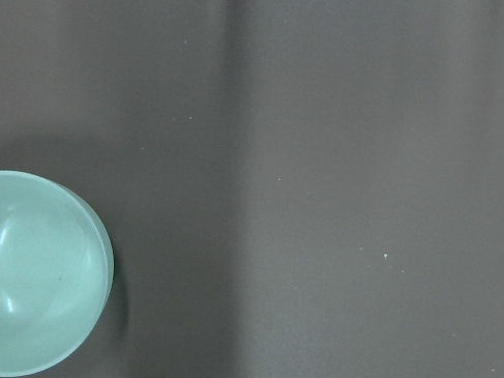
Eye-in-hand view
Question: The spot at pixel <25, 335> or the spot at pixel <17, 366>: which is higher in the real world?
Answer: spot at pixel <17, 366>

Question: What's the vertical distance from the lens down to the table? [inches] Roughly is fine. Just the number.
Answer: 14

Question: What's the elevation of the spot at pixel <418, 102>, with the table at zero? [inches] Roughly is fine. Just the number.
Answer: 0

